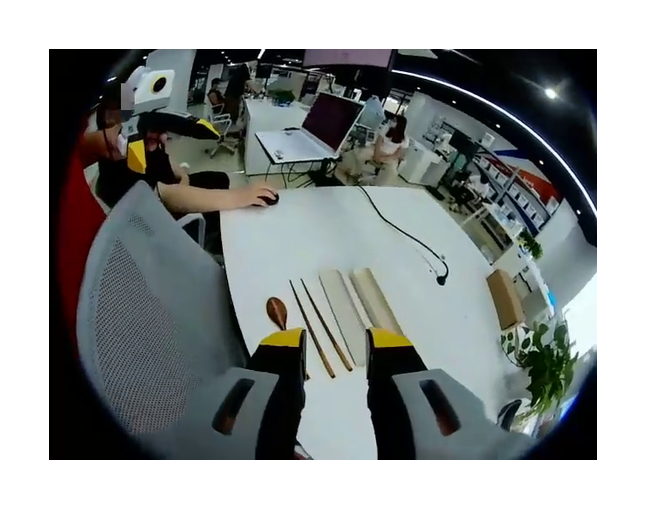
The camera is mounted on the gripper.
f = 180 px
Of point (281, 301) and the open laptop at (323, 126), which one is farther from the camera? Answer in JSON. {"answer": "open laptop at (323, 126)"}
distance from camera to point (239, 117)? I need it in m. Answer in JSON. {"answer_m": 2.44}
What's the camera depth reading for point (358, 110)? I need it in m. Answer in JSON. {"answer_m": 0.53}
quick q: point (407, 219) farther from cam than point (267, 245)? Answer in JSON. {"answer": true}
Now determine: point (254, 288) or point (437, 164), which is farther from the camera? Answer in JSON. {"answer": "point (437, 164)"}
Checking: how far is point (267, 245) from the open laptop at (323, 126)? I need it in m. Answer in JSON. {"answer_m": 0.60}
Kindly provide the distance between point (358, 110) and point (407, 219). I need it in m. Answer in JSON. {"answer_m": 0.50}
